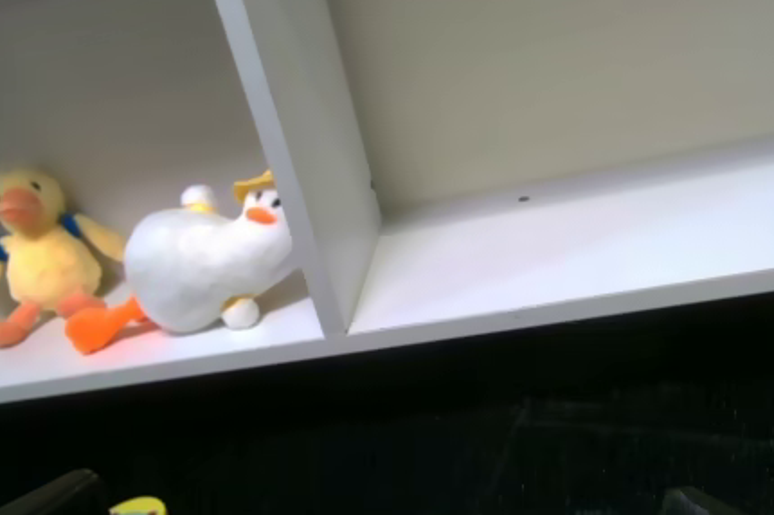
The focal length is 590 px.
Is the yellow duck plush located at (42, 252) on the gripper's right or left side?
Left, judging by the image.

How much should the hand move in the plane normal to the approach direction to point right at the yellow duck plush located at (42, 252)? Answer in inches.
Move the gripper 10.5 in left and 3.9 in down.

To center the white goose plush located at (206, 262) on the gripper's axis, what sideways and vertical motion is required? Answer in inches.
In the gripper's frame, pointing the fingers straight at the white goose plush located at (206, 262) calls for a shift of 4.4 in left and 2.6 in down.

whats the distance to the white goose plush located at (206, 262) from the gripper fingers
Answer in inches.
Around 10.6 in, I'd say.

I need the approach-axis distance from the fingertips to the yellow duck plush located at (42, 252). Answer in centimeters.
32.6 cm along the approach axis.

